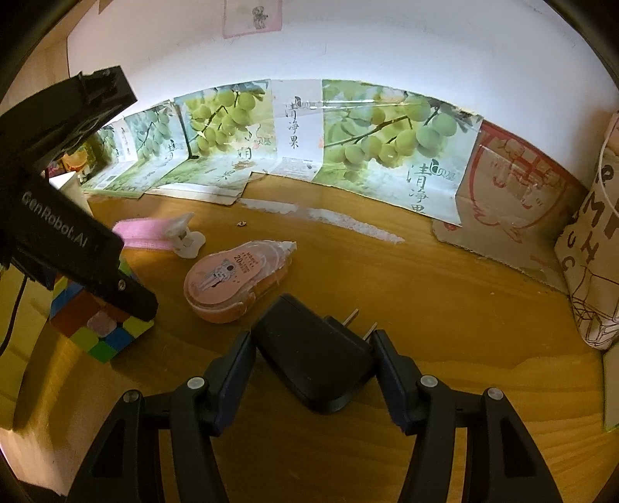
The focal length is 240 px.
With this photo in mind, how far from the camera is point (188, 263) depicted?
16.8 cm

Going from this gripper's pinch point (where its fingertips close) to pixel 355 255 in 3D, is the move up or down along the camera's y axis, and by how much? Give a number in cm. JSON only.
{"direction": "up", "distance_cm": 5.0}

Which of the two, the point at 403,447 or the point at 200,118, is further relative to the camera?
the point at 200,118

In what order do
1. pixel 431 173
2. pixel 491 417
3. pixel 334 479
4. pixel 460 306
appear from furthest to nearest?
pixel 431 173 > pixel 460 306 > pixel 334 479 > pixel 491 417

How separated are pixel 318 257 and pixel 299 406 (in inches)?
4.04

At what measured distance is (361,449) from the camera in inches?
3.73

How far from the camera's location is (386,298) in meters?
0.151

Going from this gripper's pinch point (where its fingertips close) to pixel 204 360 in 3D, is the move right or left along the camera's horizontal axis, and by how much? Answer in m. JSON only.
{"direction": "left", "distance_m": 0.065}

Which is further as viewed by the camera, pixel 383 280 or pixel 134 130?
pixel 134 130

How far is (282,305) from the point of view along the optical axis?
0.114 metres

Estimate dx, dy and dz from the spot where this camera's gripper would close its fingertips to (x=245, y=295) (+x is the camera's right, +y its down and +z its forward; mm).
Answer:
(-40, -24, 5)

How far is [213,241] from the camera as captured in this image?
184 mm

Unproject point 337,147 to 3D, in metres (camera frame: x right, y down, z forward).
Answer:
(0.027, -0.138, 0.234)

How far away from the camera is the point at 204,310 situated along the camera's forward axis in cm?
12.6

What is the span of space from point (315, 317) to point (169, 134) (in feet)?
1.201

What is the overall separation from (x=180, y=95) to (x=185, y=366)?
33.2cm

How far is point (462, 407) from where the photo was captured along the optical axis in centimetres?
6.2

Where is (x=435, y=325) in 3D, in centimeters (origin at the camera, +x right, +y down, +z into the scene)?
(7.9, 3.4, 13.7)

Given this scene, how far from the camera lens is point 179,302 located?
0.480 ft

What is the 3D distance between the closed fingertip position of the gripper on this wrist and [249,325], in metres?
0.041

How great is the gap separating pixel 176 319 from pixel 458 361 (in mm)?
184

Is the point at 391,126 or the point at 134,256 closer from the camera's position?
the point at 134,256

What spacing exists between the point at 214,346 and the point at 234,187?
0.563 feet

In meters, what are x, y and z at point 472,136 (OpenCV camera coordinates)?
(0.154, -0.133, 0.164)

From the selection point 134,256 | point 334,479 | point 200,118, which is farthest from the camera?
point 200,118

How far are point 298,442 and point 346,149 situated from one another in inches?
10.27

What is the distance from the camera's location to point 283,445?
96 mm
